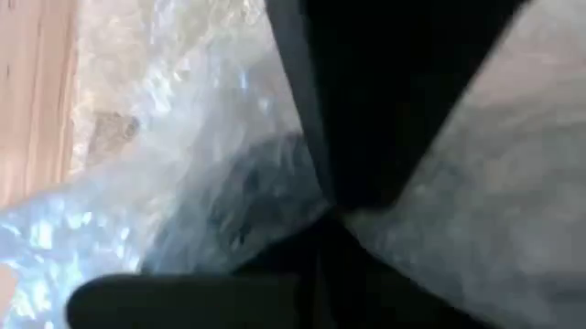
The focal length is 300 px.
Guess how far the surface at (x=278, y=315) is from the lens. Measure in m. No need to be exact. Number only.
0.04
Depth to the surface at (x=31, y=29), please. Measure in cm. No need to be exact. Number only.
15
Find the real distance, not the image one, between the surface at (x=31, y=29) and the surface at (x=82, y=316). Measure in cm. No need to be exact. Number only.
18
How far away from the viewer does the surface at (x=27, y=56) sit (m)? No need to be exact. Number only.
0.15
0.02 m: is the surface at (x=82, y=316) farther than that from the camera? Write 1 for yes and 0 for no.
1
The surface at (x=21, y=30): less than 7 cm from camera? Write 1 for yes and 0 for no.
0
